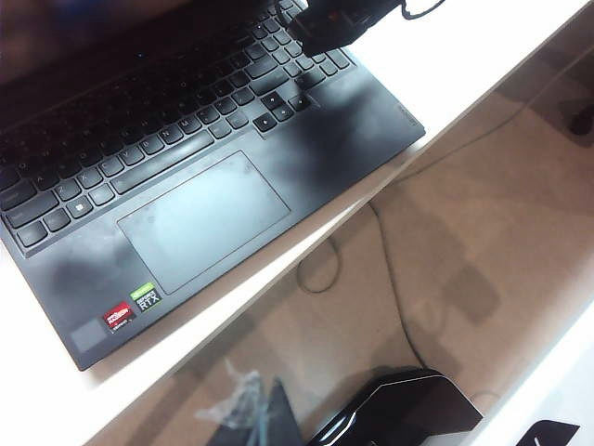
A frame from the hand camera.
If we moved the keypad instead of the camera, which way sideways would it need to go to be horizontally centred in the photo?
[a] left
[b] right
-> [b] right
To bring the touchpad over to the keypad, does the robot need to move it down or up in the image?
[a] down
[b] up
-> [b] up
